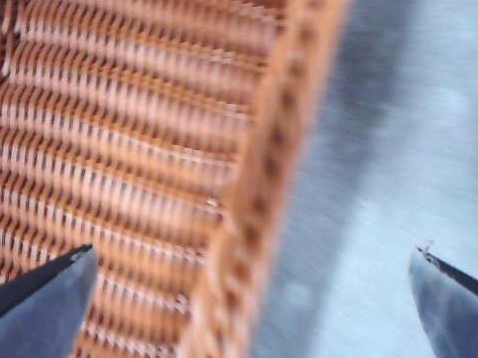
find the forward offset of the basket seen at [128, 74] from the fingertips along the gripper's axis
96 millimetres
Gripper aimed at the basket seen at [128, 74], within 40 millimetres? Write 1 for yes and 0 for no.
0
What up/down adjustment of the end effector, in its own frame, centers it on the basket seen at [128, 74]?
up: 37 millimetres
